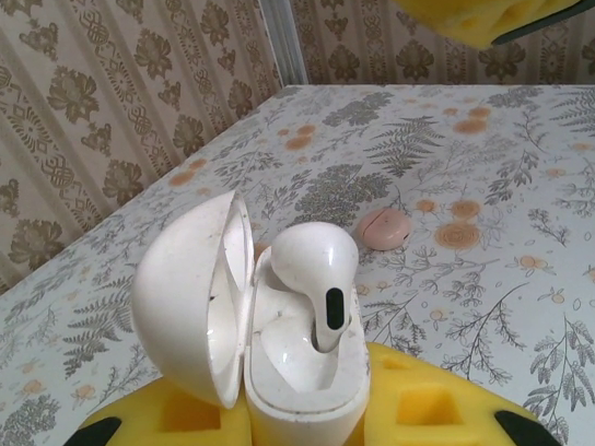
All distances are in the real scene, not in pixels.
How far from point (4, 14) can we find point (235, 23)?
37.6cm

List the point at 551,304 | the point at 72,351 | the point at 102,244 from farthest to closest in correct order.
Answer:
the point at 102,244
the point at 72,351
the point at 551,304

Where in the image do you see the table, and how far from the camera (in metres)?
(514,309), 0.320 metres

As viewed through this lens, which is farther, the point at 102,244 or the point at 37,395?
the point at 102,244

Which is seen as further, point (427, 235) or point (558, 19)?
point (427, 235)

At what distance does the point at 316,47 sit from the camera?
82.3cm

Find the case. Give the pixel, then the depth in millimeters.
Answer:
(301,386), 66 millimeters

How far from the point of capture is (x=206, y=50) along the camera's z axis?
0.704 meters

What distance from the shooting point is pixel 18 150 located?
50.1cm

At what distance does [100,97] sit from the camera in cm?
57.3

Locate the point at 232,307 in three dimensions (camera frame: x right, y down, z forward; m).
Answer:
(-0.011, 0.014, 0.072)

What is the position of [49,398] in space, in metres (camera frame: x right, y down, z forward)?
(-0.210, 0.148, 0.362)

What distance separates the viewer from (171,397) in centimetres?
6.8

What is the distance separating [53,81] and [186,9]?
0.818 feet

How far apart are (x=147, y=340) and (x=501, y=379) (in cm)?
28.1

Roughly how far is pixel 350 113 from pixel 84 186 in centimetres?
40.6

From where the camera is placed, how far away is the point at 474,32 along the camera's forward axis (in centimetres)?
9.9

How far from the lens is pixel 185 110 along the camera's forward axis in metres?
0.690

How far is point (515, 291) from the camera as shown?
0.333 metres
